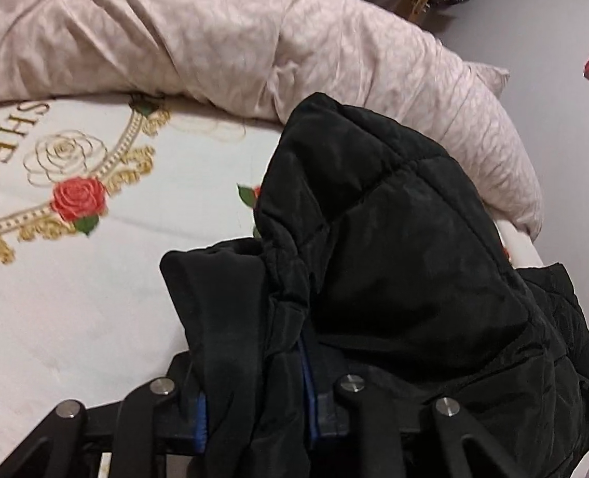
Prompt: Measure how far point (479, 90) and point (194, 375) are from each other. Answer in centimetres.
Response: 74.2 cm.

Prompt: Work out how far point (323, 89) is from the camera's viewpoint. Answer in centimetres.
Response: 45.5 cm.

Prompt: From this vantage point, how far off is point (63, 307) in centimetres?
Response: 20.1 cm.

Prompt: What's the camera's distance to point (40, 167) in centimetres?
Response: 26.0 cm.

